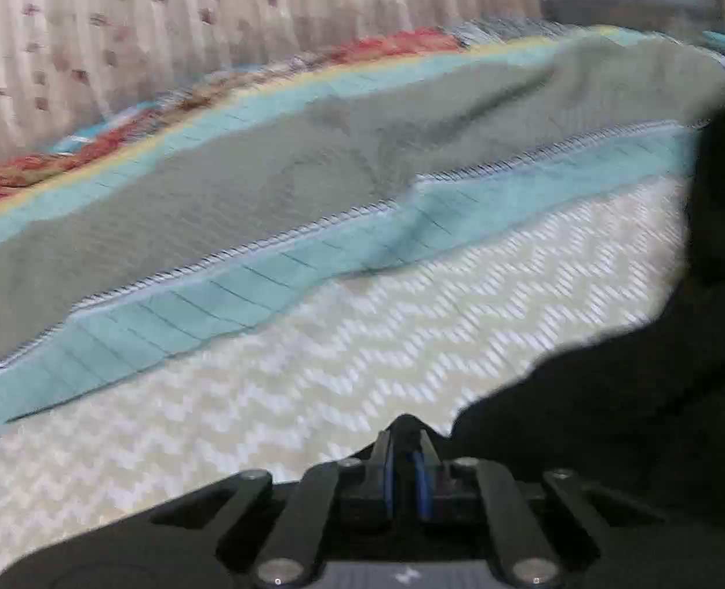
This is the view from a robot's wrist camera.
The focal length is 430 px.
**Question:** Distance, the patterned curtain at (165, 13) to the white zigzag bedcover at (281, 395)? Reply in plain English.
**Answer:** About 1.091 metres.

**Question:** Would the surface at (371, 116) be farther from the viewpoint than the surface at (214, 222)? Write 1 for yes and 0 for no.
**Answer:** 1

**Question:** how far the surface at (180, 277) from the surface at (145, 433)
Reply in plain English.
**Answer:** I'd say 0.158 metres.

